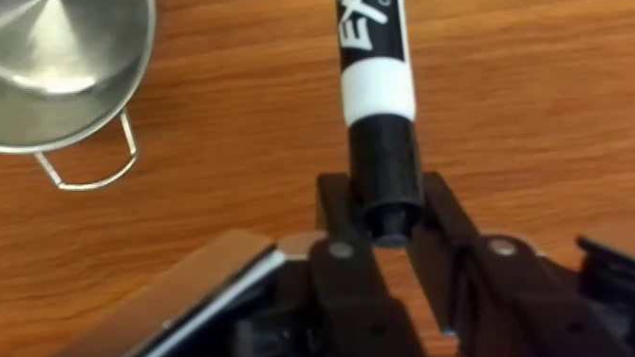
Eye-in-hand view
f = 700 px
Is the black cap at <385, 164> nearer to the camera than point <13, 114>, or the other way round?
black cap at <385, 164>
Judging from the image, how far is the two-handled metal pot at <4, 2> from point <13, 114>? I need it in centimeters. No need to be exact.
5
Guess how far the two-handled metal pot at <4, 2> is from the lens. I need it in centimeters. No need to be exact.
28
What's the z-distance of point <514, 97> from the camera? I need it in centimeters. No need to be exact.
33
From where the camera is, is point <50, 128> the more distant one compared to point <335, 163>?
No.
